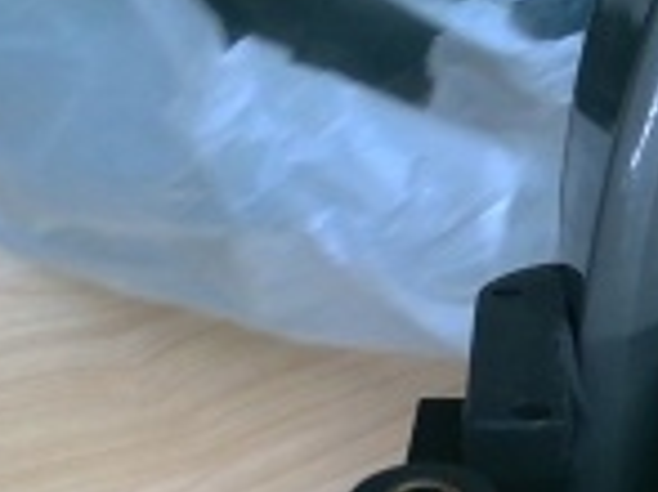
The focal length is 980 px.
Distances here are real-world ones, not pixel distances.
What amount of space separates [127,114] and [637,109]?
0.177m

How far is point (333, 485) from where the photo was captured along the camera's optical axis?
0.398 metres

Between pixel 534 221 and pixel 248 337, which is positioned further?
pixel 248 337

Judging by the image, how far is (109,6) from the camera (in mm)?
226

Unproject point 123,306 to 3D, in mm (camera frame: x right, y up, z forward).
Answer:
(-79, -25, 409)

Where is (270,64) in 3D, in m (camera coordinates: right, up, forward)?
(-0.012, 0.041, 0.230)

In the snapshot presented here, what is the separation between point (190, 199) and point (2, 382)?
0.636 feet

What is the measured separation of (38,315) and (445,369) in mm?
162

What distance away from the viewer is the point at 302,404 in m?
0.402

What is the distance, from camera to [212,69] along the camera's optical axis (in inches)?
8.52

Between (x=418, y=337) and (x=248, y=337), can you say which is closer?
(x=418, y=337)

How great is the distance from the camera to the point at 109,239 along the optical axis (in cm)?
30.6

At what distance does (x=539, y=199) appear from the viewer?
0.256 m

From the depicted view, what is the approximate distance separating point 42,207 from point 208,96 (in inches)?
4.11

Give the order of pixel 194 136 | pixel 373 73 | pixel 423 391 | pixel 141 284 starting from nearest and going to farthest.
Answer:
pixel 194 136, pixel 373 73, pixel 141 284, pixel 423 391

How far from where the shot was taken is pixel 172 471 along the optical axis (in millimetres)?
401

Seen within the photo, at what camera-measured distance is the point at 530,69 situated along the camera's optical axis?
0.228 metres
